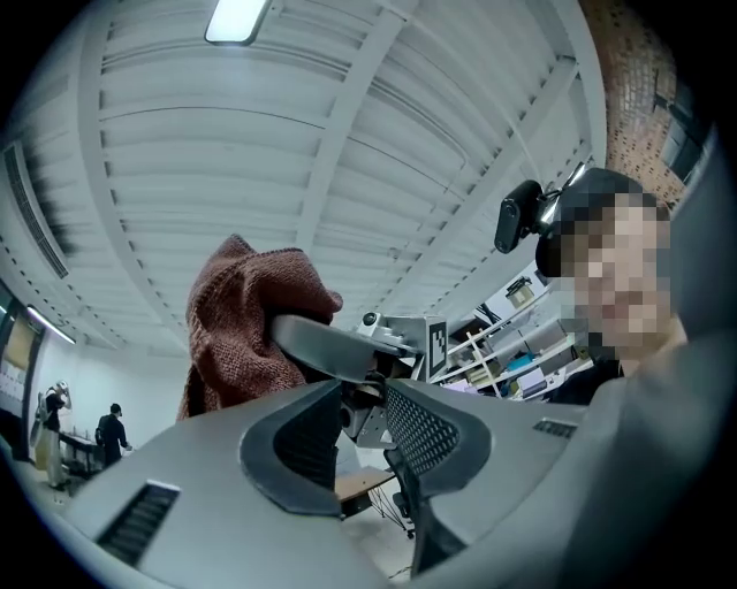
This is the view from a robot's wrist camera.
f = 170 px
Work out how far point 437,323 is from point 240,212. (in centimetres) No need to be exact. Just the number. 144
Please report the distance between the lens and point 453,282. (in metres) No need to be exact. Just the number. 2.99
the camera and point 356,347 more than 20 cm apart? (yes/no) no
